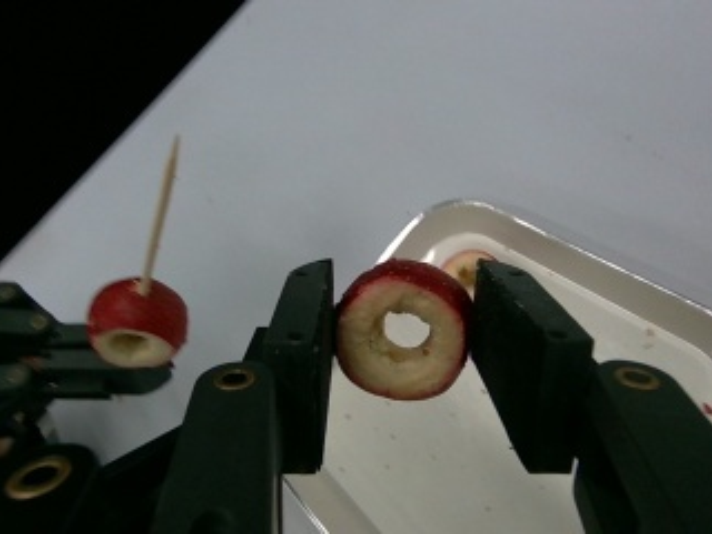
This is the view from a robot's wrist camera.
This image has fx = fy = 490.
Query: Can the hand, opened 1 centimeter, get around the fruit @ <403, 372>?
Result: no
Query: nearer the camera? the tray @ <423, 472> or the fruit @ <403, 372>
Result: the fruit
